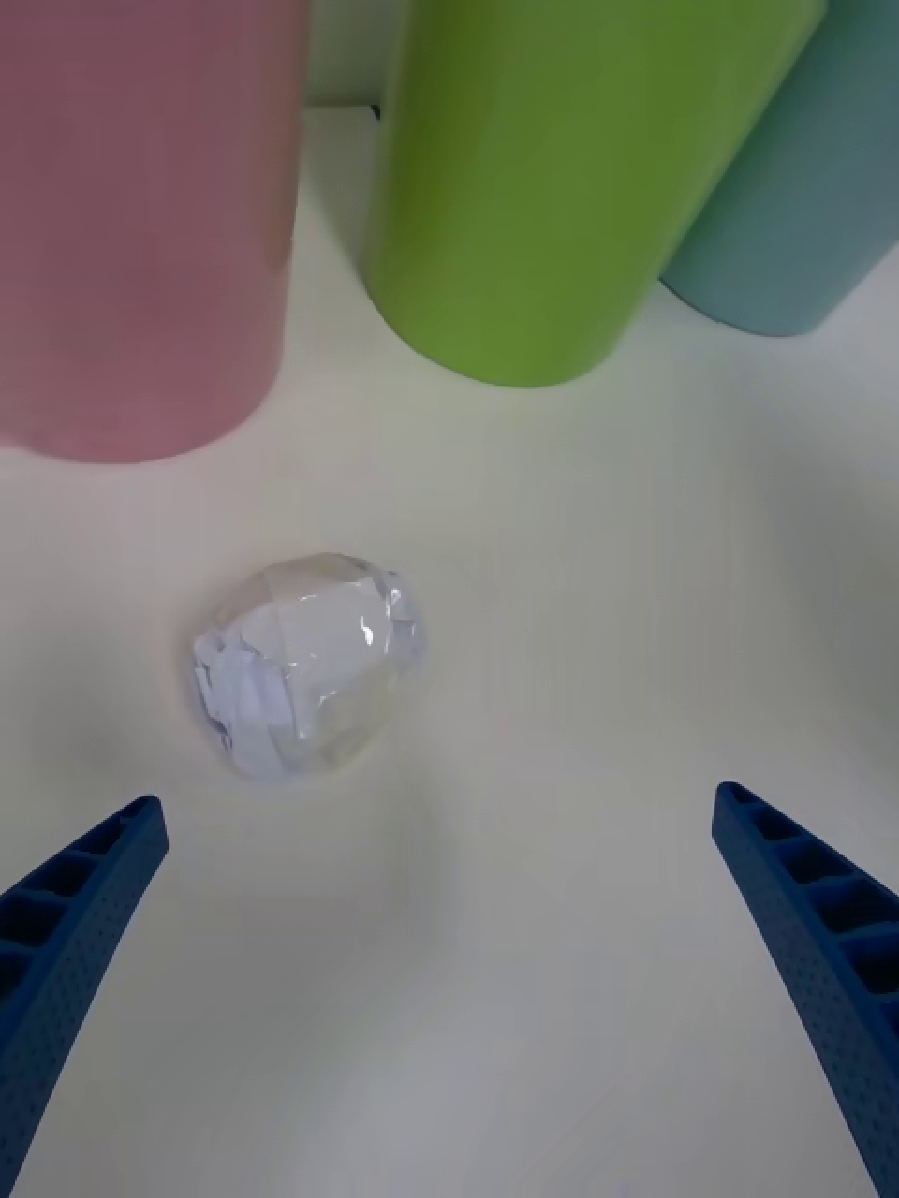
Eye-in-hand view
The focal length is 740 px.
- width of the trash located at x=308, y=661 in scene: 7.8 centimeters
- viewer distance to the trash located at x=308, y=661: 21.9 centimeters
